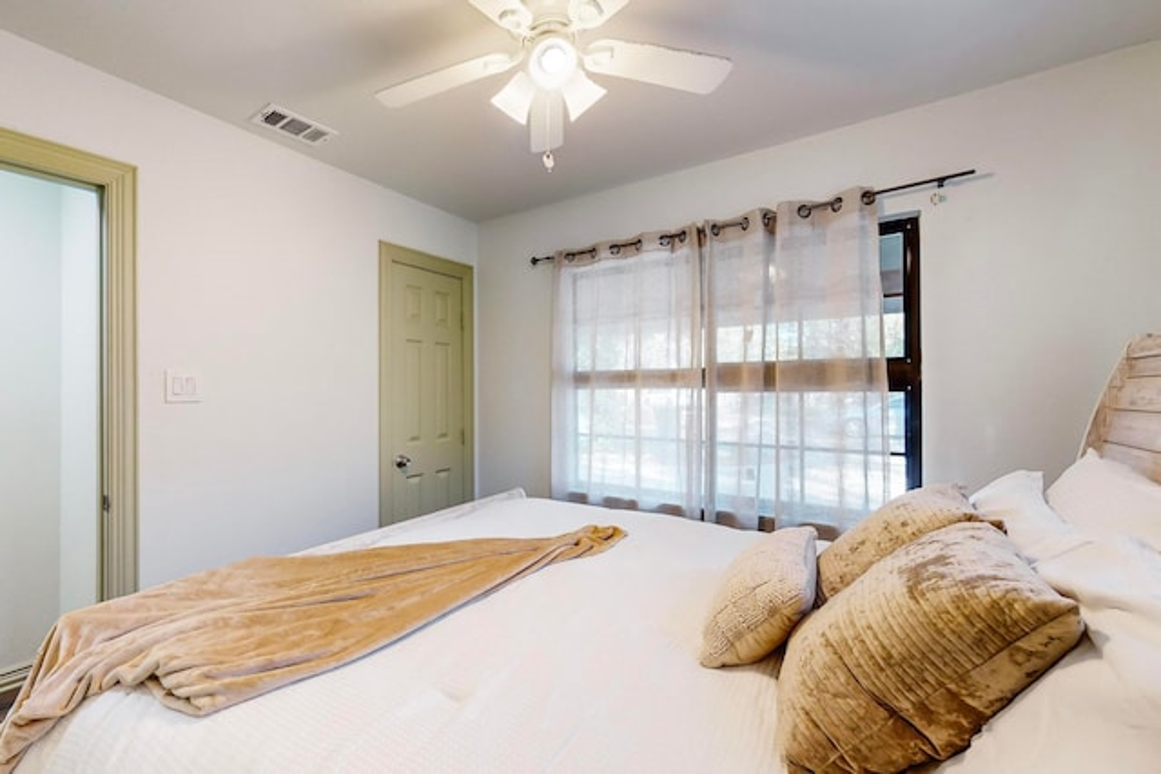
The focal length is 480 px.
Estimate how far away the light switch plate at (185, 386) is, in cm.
200.2
